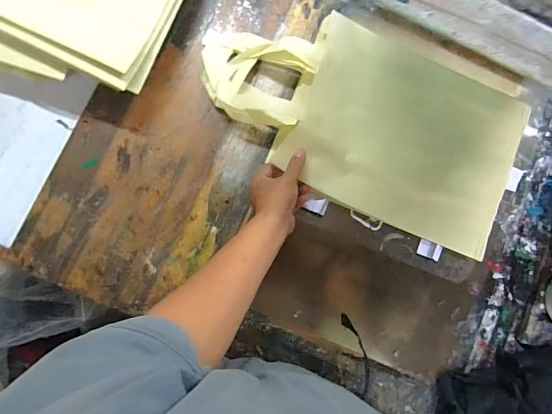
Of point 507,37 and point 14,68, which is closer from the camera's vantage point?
point 507,37

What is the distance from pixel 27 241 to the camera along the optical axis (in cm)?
60.7

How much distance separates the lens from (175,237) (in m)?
0.609

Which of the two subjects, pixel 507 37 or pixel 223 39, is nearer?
pixel 507 37

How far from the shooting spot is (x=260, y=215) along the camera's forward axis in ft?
1.613

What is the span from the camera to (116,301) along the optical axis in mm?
607

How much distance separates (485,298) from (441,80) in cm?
39.0

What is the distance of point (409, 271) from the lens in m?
0.617

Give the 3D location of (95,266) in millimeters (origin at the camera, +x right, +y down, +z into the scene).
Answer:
(-280, 92, 605)

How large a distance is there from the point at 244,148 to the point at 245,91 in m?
0.092

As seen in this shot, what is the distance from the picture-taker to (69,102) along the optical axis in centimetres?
60.9

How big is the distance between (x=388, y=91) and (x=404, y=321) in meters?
0.394

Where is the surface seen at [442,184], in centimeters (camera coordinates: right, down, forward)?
(29.2, -4.0, 62.5)

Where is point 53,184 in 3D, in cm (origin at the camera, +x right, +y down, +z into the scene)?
(-34.9, -3.8, 61.1)

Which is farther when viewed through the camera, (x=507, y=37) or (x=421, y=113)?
(x=421, y=113)

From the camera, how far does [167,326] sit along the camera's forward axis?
377 mm

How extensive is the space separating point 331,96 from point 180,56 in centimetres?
26.5

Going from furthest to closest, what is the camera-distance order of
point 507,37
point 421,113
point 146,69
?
1. point 421,113
2. point 146,69
3. point 507,37

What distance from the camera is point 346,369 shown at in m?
0.604

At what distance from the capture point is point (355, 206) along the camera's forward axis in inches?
24.27

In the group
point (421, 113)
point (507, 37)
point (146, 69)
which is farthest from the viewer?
point (421, 113)

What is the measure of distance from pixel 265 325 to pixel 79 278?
30.0cm

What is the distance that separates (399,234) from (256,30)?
0.432 meters
